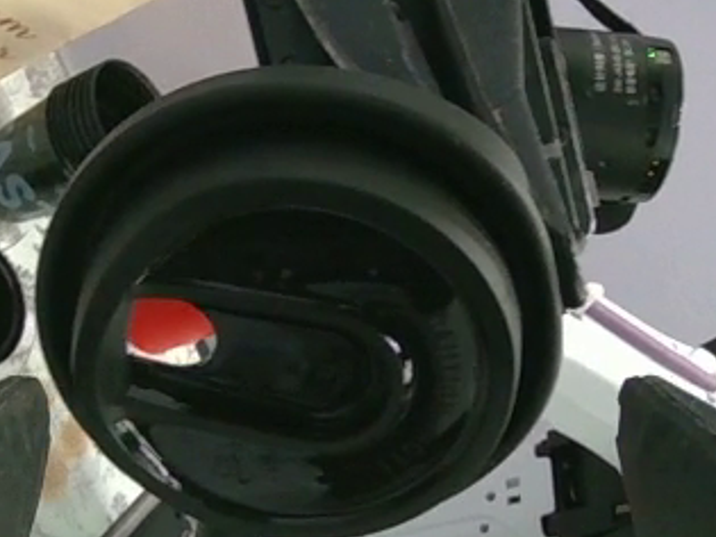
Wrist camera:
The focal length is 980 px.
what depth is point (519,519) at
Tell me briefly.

52.9 cm from the camera.

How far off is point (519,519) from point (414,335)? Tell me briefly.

About 40.5 cm.

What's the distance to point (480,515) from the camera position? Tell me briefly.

Approximately 54.2 cm.

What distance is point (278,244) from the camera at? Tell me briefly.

Close to 14.8 cm.

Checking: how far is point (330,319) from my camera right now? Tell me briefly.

The camera is 15.0 cm from point (330,319).

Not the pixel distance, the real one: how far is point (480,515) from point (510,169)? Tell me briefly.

Looks like 42.2 cm.

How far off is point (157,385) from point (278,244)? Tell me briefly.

The distance is about 3.2 cm.

